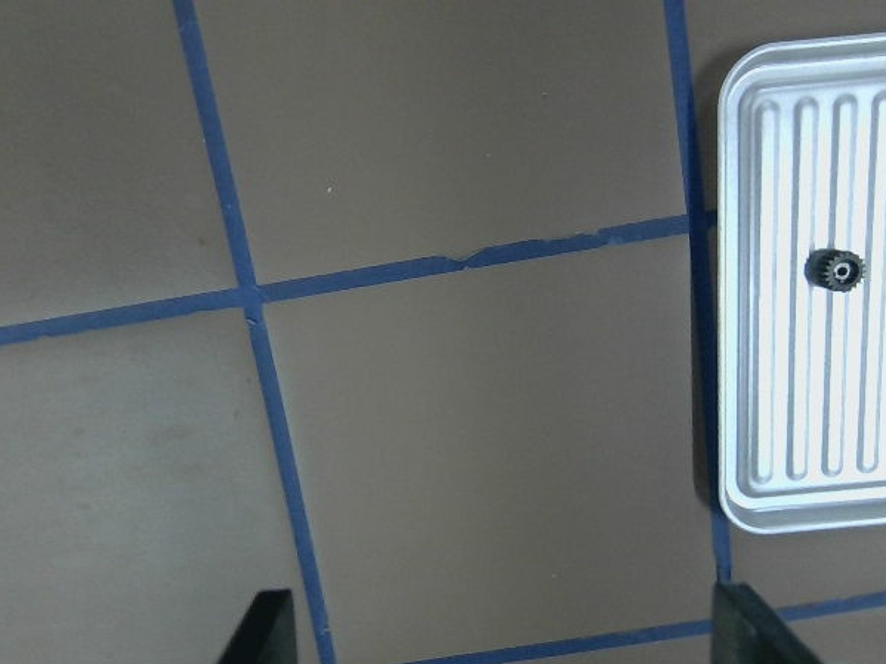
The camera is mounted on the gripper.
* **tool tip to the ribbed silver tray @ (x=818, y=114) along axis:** 20.2 cm
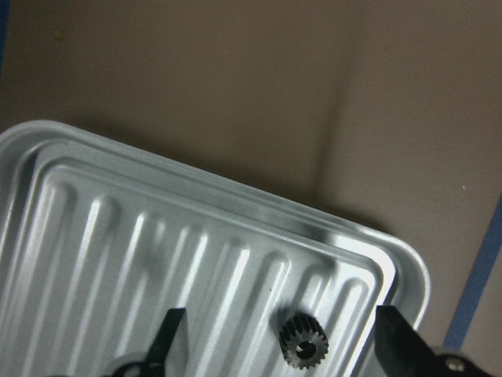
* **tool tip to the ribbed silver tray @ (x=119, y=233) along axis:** 0.7 cm
